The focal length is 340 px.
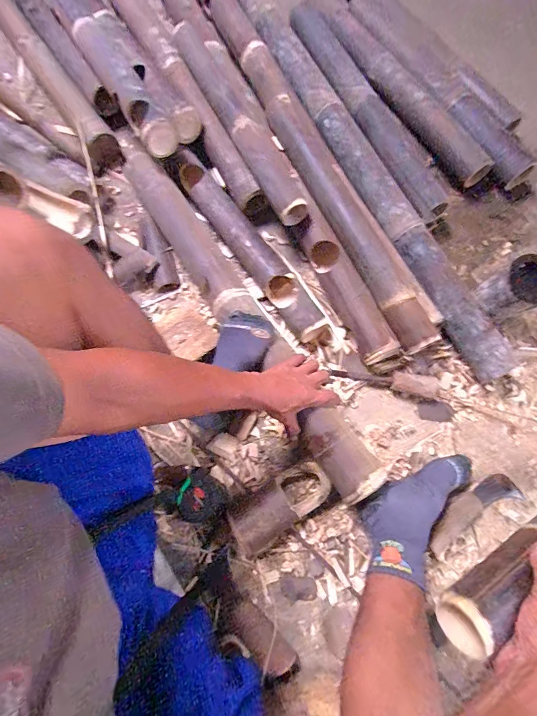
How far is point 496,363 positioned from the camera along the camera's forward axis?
63.2 cm

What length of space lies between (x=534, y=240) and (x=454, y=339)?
0.34m

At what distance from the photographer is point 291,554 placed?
2.017 ft

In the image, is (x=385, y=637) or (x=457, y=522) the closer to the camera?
(x=385, y=637)

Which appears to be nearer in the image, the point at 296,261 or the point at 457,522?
the point at 457,522

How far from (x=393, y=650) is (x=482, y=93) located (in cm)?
115.7

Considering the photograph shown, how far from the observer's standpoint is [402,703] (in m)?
0.38

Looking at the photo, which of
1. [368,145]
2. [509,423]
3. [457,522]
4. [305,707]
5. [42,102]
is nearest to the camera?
[305,707]

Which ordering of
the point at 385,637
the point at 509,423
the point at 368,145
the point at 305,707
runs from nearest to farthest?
1. the point at 385,637
2. the point at 305,707
3. the point at 509,423
4. the point at 368,145

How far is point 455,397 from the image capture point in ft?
2.24

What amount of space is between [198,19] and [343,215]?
0.86 meters

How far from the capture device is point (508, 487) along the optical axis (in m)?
0.64

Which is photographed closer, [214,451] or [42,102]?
[214,451]

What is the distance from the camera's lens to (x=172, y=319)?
2.322 feet

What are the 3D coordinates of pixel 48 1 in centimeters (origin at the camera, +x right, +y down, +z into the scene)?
(-72.2, -117.3, 113.3)

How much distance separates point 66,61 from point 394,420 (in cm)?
180.5

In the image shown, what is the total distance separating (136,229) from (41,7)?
989 millimetres

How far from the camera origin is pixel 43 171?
832 millimetres

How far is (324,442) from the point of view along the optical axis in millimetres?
566

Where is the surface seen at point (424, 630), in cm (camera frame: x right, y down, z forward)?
(18.9, 33.1, 41.8)

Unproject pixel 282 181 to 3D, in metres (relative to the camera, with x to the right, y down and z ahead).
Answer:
(0.030, -0.379, 0.740)

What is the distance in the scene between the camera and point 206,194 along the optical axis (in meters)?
0.81

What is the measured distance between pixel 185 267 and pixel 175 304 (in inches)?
3.92
